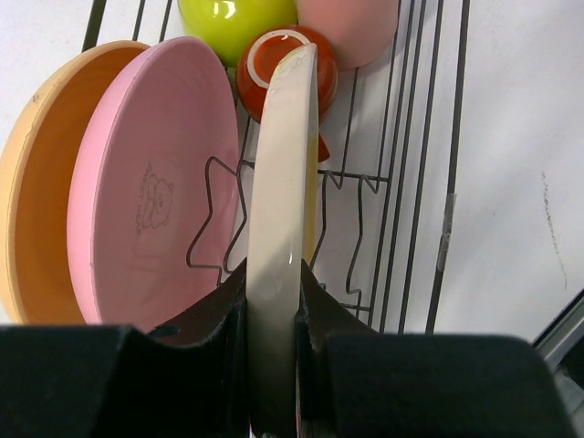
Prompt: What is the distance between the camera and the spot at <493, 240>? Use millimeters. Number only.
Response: 307

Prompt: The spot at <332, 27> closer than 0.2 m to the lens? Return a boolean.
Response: False

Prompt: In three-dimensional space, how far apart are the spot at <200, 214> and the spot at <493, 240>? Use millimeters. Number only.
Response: 246

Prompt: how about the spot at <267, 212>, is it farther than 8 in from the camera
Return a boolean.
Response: False

